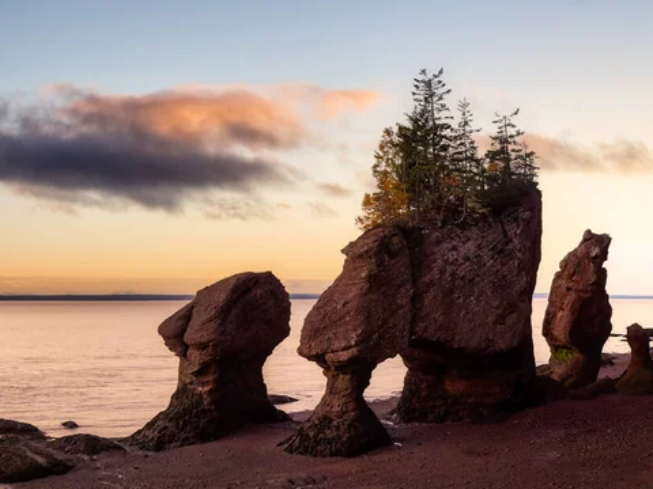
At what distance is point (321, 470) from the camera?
32.5 metres

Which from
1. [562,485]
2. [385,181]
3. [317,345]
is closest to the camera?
[562,485]

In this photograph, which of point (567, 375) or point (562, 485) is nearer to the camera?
point (562, 485)

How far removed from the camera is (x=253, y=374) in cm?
4352

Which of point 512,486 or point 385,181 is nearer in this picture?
point 512,486

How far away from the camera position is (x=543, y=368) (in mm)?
56371

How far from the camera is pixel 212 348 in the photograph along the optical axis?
41.4 metres

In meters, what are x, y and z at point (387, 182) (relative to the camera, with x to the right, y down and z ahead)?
(3.00, -3.07, 42.73)

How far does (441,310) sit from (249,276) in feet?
37.3

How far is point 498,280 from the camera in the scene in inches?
1494

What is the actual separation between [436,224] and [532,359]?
7.70 meters

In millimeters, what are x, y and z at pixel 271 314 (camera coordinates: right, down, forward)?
(-2786, 3544, 43531)

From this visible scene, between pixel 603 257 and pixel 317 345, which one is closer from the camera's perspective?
pixel 317 345

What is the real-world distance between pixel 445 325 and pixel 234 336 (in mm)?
10953

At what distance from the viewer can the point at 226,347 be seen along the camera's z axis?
41505 mm

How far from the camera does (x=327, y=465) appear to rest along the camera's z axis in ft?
108

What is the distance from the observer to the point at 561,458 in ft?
103

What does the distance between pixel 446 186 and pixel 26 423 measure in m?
32.9

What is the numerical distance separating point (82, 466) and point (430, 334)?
53.8ft

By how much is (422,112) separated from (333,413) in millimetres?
15875

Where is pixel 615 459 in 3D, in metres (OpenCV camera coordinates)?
(10.17, 7.58, 30.43)

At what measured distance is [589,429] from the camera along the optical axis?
3457cm

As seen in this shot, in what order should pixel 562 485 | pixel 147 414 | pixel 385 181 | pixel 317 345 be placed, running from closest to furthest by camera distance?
pixel 562 485
pixel 317 345
pixel 385 181
pixel 147 414
